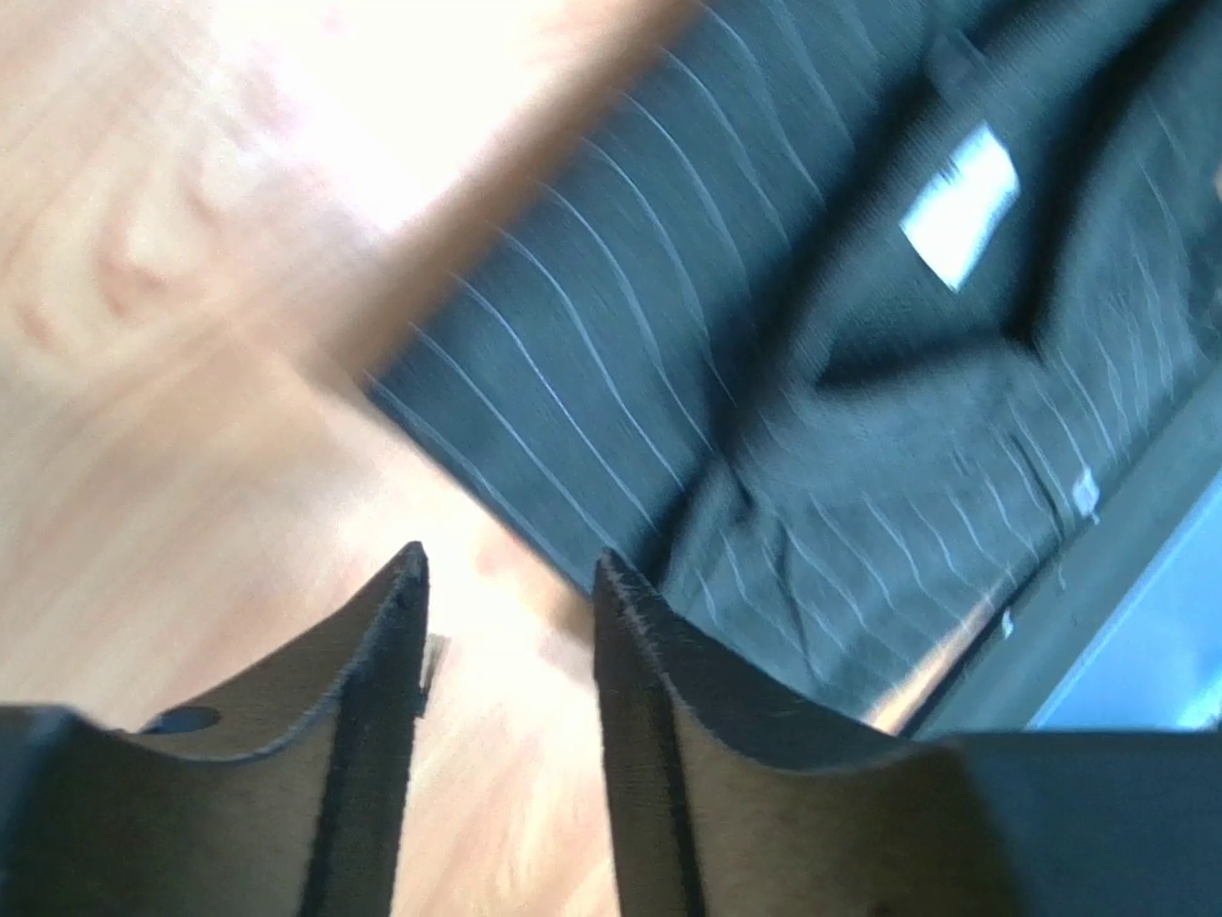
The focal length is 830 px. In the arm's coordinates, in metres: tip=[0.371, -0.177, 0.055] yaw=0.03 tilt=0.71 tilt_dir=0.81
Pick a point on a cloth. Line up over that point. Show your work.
Cloth: at (788, 403)
Where the gripper would land: (415, 491)
Gap right in the picture ≈ 0.092 m
Gap up in the picture ≈ 0.011 m
Picture right, in the arm's axes = (cos(yaw), sin(yaw)) = (cos(0.03), sin(0.03)) = (1.000, 0.030)
Picture up, in the arm's axes = (-sin(yaw), cos(yaw)) = (-0.030, 1.000)
Move = gap right × picture right + gap up × picture up = 0.092 × (1.000, 0.030) + 0.011 × (-0.030, 1.000) = (0.092, 0.014) m
Target = tip + move = (0.371, -0.177) + (0.092, 0.014) = (0.463, -0.163) m
Length of the move = √(0.092² + 0.014²) = 0.093 m
Already lined up (within 0.02 m)? 0.093 ≥ 0.02, so no
